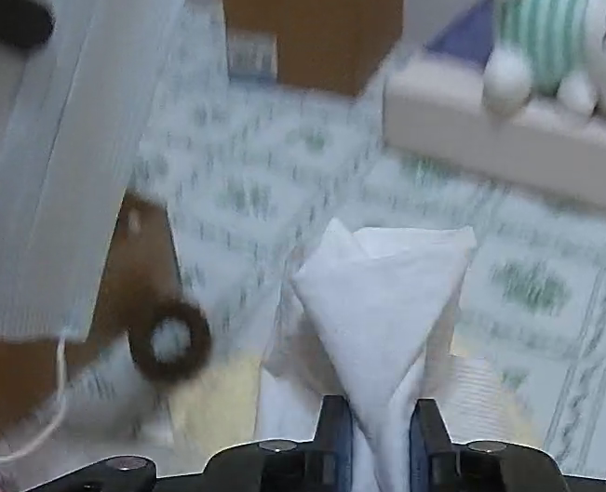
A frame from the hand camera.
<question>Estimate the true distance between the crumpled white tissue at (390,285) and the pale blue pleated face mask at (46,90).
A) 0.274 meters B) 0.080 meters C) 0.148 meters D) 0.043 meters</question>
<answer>C)</answer>
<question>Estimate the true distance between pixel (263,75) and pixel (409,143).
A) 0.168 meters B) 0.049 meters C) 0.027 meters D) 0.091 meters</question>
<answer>A)</answer>
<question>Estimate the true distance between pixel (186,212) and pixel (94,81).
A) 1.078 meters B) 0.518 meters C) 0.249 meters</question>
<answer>C)</answer>
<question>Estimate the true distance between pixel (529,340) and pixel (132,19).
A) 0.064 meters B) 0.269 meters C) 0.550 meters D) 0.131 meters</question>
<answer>B)</answer>
